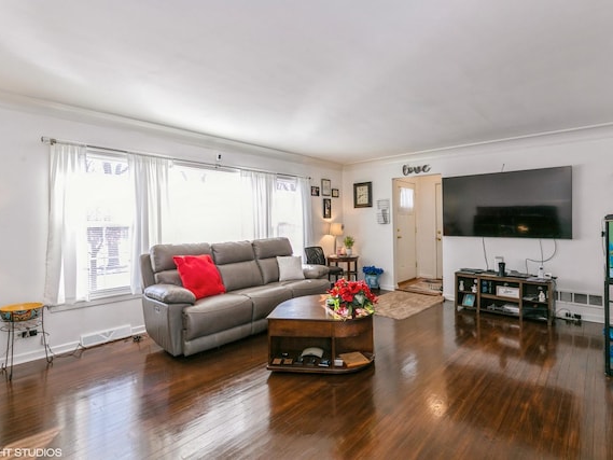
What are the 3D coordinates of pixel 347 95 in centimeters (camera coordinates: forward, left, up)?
(308, -39, 127)

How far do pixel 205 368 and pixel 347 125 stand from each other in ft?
10.2

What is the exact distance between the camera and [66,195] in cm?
351

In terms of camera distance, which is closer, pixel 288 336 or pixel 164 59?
pixel 164 59

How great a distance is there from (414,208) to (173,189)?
4989 mm

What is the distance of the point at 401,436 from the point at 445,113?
319 cm

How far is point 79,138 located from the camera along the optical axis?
3622mm

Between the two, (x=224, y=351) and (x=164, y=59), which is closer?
(x=164, y=59)

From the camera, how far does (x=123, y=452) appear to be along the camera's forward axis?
193cm

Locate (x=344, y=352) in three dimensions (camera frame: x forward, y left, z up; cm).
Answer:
(309, -36, -116)

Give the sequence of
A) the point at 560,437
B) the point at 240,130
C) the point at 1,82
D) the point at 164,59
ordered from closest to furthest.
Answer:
1. the point at 560,437
2. the point at 164,59
3. the point at 1,82
4. the point at 240,130

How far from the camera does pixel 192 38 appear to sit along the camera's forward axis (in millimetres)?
2150

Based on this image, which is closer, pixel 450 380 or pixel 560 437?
pixel 560 437

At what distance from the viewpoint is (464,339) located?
359cm

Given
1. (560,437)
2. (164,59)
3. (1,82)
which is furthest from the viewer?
(1,82)

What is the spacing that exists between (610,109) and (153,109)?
4.88m

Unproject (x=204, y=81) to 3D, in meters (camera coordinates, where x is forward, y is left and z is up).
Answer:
(2.81, 0.86, 1.25)

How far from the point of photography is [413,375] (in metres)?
2.77

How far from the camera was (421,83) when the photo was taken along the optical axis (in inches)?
111

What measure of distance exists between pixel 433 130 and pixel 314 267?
254 cm

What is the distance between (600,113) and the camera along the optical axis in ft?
11.7

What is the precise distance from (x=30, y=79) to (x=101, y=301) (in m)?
2.24

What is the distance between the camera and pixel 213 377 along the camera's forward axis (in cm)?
287
